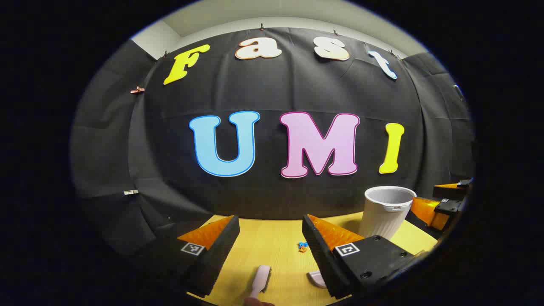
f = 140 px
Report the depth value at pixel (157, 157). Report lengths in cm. 53 centimetres
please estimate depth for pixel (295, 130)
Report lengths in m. 0.52 metres
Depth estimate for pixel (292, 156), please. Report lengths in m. 0.54 metres
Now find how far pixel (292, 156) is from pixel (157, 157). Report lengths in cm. 68 centimetres
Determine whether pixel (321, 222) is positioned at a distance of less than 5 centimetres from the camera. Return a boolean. false
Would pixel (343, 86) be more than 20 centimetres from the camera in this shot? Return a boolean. true
